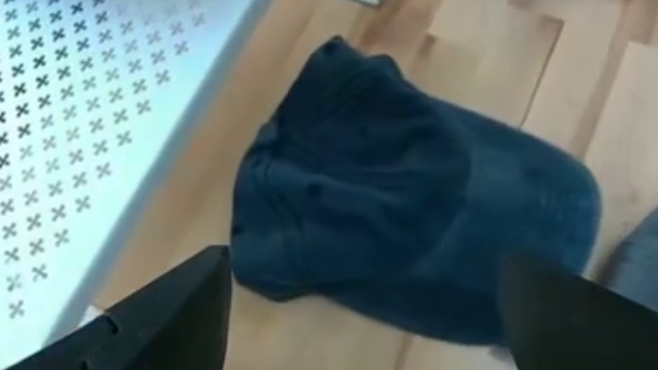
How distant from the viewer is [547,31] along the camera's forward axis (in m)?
0.40

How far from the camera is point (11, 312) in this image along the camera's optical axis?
218mm

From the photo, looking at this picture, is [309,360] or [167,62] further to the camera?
[309,360]

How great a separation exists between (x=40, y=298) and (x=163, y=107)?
0.303 ft

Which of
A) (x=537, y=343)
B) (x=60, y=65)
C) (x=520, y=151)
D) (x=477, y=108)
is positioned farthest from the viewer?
(x=477, y=108)

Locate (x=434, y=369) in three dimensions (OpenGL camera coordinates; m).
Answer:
(0.063, -0.110, -0.335)

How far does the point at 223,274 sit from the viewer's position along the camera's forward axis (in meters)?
0.10

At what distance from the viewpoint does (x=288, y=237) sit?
1.089ft

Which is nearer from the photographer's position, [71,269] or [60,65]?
[71,269]

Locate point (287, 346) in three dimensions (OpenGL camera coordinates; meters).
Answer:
(-0.027, -0.102, -0.352)

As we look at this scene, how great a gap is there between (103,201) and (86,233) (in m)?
0.01

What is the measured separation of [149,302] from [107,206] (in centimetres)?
16.1

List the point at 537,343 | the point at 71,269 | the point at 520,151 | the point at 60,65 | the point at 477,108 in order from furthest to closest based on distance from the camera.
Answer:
the point at 477,108 → the point at 520,151 → the point at 60,65 → the point at 71,269 → the point at 537,343

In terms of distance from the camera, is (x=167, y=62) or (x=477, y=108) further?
(x=477, y=108)

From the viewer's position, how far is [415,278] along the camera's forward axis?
321mm

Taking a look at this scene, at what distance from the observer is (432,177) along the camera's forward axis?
1.036 feet

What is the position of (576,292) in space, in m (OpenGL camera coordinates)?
(0.038, -0.016, -0.085)

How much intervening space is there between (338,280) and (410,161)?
0.08m

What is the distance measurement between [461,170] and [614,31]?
6.86 inches

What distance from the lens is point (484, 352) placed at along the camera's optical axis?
33.4 centimetres

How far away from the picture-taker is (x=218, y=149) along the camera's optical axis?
40.5 cm

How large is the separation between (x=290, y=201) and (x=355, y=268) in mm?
60

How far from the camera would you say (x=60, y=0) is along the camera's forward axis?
0.27 m
